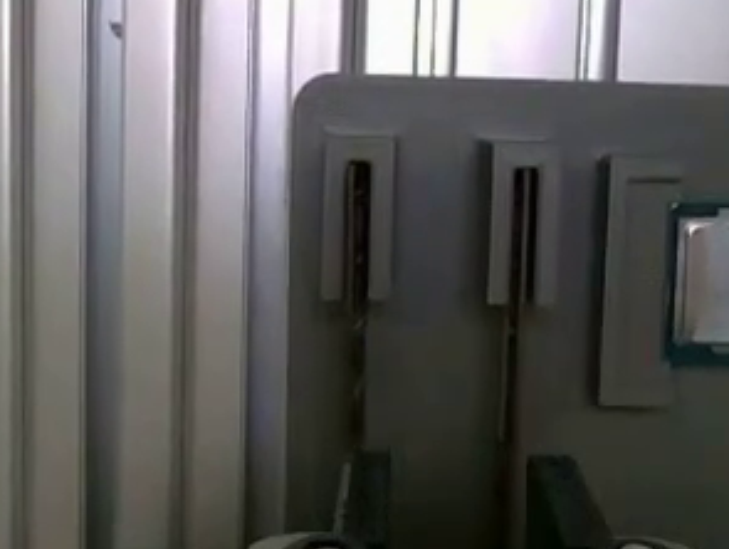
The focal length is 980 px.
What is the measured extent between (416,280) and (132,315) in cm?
7.0

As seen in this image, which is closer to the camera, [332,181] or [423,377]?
[332,181]

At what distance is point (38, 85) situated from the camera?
23.4 centimetres

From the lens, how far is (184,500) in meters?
0.249

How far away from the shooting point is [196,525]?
0.819 ft

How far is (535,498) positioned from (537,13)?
0.124 metres

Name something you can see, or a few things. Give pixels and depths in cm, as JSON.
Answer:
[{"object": "grey tray", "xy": [710, 480], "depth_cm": 23.8}]

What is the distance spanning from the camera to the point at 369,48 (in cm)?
23.2

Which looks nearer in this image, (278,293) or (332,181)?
(332,181)

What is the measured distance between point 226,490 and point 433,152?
0.326 feet

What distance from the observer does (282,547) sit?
127 mm

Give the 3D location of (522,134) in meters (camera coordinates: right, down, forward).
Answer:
(0.037, -0.032, 0.224)

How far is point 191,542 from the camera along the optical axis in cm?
25.0

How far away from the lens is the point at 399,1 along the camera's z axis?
0.756 ft

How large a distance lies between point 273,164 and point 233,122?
0.014m

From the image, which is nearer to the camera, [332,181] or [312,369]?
[332,181]

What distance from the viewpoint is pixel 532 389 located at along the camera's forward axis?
0.233 meters

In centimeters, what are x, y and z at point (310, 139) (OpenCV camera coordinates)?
(-1.3, -3.1, 22.6)
